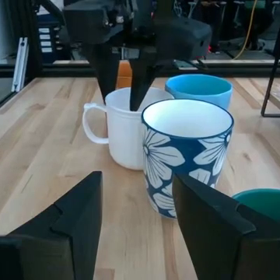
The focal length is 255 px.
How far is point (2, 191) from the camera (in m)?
0.310
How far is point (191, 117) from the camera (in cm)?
26.5
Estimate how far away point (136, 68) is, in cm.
28.7
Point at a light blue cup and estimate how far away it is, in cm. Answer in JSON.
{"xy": [200, 89], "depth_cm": 38.1}
